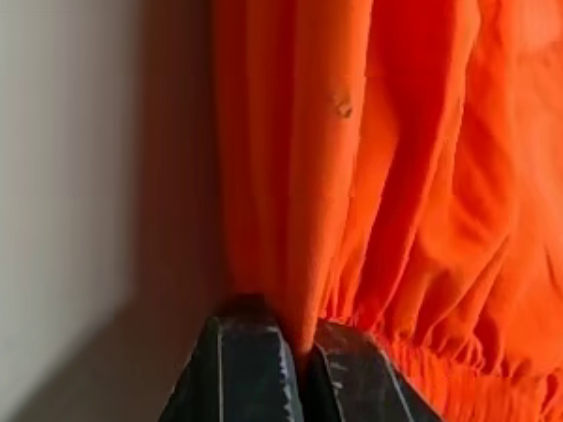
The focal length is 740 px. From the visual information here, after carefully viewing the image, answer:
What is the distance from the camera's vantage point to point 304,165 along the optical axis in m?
0.09

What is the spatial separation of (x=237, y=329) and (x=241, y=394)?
1.1cm

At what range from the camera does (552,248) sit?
162mm

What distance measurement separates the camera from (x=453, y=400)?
0.12 meters

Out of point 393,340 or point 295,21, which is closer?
point 295,21

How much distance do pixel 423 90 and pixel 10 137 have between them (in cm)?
6.1

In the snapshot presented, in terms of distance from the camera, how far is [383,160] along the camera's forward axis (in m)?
0.11

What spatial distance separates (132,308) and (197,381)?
0.071ft

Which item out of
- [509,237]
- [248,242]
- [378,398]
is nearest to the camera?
[378,398]

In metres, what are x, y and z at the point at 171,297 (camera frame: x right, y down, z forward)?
(-0.014, 0.011, 0.096)

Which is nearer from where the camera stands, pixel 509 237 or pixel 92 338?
pixel 92 338

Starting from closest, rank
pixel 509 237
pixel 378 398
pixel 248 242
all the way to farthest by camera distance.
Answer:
pixel 378 398, pixel 248 242, pixel 509 237

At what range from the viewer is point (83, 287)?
0.09 m

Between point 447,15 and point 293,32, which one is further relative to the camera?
point 447,15

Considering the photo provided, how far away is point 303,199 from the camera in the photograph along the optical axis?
85 millimetres

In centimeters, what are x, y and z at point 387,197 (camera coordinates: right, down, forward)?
(1.6, -0.2, 11.1)

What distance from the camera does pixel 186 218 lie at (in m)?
0.10

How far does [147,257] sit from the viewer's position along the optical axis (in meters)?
0.09

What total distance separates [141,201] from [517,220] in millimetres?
75

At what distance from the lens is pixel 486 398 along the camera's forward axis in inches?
5.28

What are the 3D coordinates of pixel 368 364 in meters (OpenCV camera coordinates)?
(0.009, 0.016, 0.075)

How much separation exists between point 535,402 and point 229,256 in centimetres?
8.6
